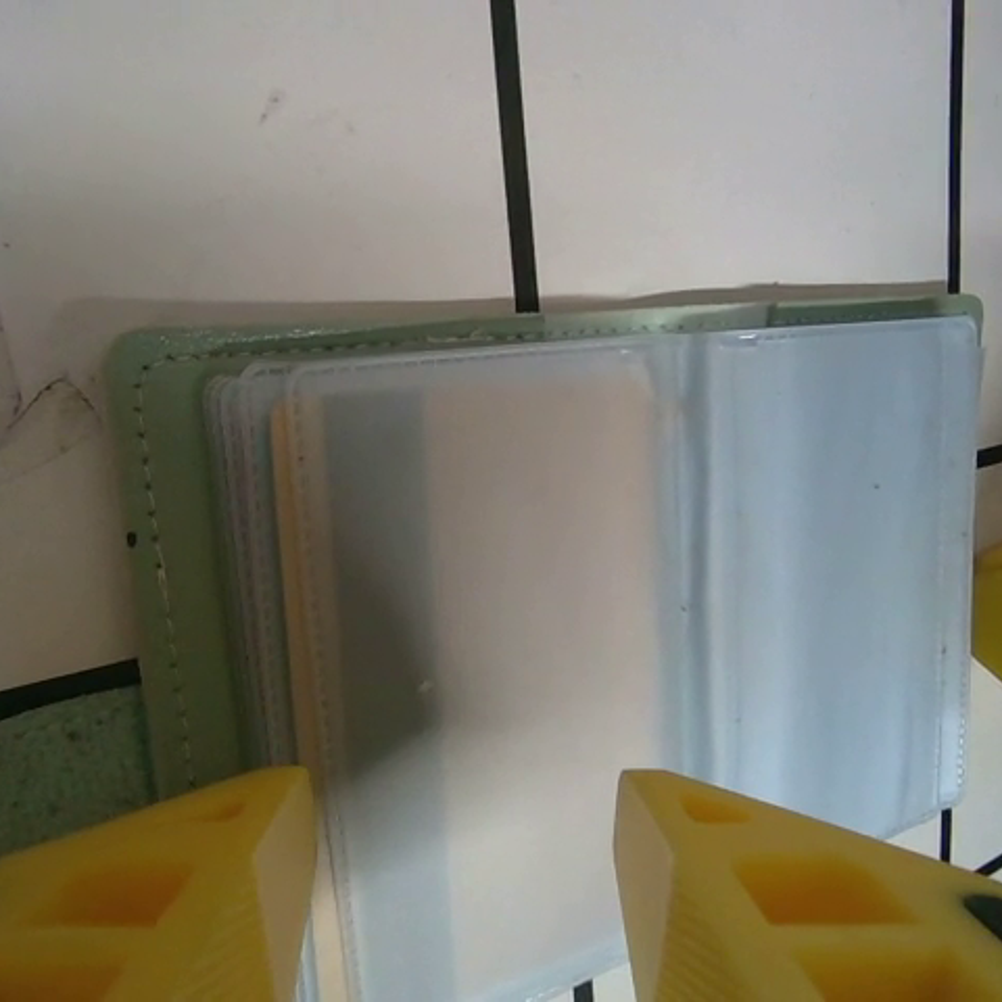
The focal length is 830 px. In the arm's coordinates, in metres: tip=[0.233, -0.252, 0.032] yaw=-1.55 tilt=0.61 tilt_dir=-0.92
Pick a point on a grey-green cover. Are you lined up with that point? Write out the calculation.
Grey-green cover: at (176, 606)
Where the gripper would land if it went straight down: (411, 761)
Gap right in the image: about -0.027 m
Gap up in the image: about 0.022 m
Image right, in the arm's axes = (cos(yaw), sin(yaw)) = (cos(-1.55), sin(-1.55)) = (0.021, -1.000)
Image up, in the arm's axes = (-sin(yaw), cos(yaw)) = (1.000, 0.021)
Move = gap right * image right + gap up * image up = -0.027 * (0.021, -1.000) + 0.022 * (1.000, 0.021) = (0.021, 0.027) m
Target = tip + move = (0.233, -0.252) + (0.021, 0.027) = (0.254, -0.225) m
Distance to move = sqrt(0.021^2 + 0.027^2) = 0.034 m
Lined up (within 0.02 m)? 0.034 >= 0.02, so no
